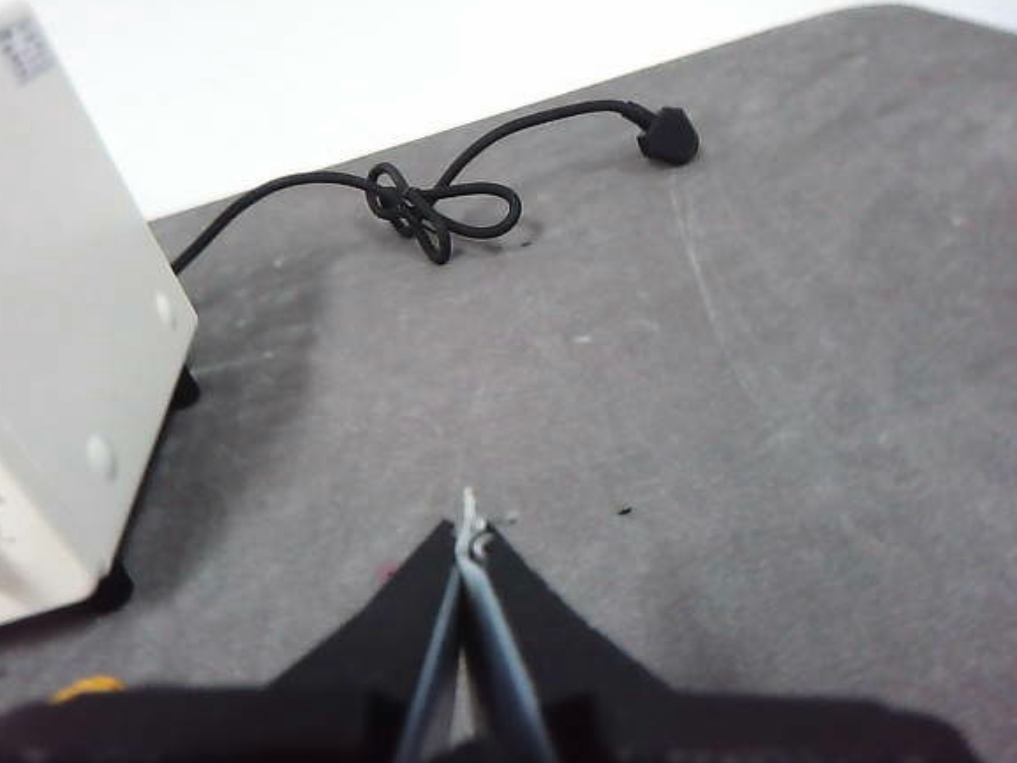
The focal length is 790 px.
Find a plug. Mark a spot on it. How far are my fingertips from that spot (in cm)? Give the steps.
Where the fingertips would meet: pixel (466, 538), depth ≈ 13.4 cm
Plug: pixel (665, 138), depth ≈ 51.1 cm
Forward = object depth - fingertip depth = 51.1 - 13.4 = 37.7 cm
Right of the fingertips ≈ 12.7 cm
Down from the fingertips ≈ -18.4 cm
Distance = √(forward² + right² + down²) = √(37.7² + 12.7² + (-18.4)²) = 43.8 cm
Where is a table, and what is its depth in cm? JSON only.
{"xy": [806, 355], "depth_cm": 33.3}
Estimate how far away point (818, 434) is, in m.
0.29
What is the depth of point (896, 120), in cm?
49.0
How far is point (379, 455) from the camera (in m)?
0.36
